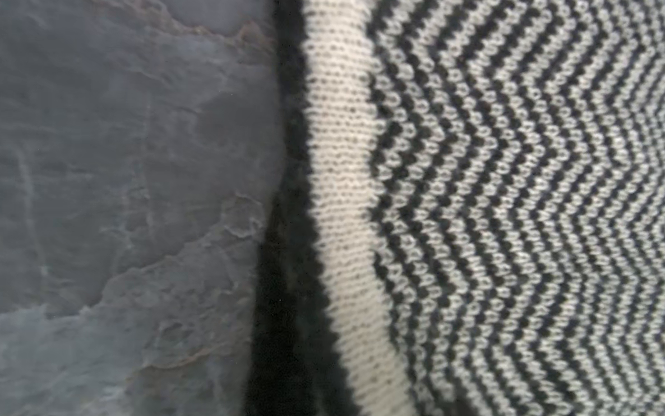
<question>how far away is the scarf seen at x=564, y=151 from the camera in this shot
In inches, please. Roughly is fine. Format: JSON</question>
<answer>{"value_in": 5}</answer>
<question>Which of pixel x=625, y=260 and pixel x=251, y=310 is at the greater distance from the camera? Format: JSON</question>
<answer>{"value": "pixel x=625, y=260"}</answer>
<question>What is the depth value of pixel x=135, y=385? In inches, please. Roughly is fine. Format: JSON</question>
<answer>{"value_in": 4}</answer>
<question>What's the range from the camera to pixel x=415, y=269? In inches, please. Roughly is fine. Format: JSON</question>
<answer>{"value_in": 4}</answer>
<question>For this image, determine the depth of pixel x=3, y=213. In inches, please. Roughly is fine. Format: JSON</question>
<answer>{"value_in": 4}</answer>
